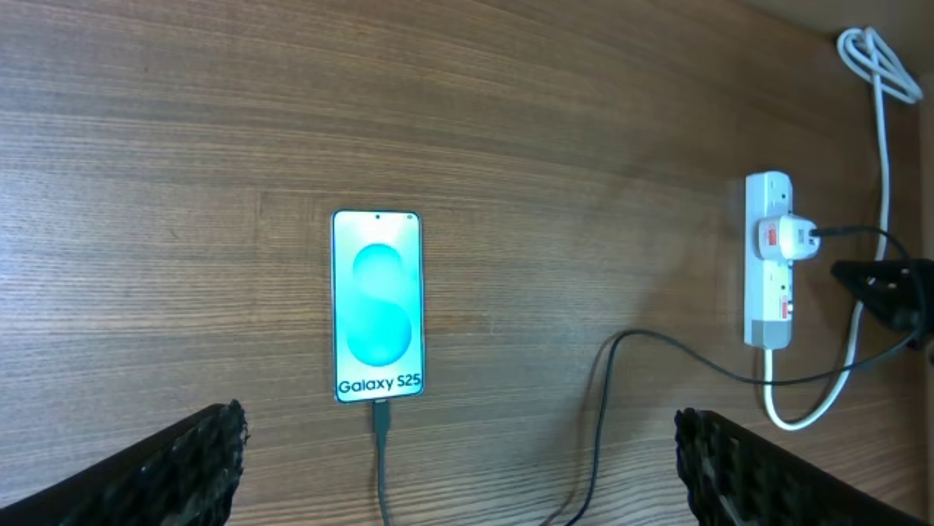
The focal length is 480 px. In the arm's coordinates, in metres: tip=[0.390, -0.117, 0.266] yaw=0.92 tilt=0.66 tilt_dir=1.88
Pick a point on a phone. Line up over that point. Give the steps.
Phone: at (377, 298)
Where the gripper would land: (311, 331)
Error right in the picture ≈ 0.048 m
Error up in the picture ≈ 0.026 m
Picture right, in the arm's axes = (cos(yaw), sin(yaw)) = (cos(0.92), sin(0.92)) = (0.606, 0.796)
Picture up, in the arm's axes = (-sin(yaw), cos(yaw)) = (-0.796, 0.606)
Move = error right × picture right + error up × picture up = 0.048 × (0.606, 0.796) + 0.026 × (-0.796, 0.606) = (0.008, 0.054) m
Target = tip + move = (0.390, -0.117) + (0.008, 0.054) = (0.398, -0.063) m
Distance to move = √(0.008² + 0.054²) = 0.055 m
Already lined up (within 0.02 m)? 0.055 ≥ 0.02, so no
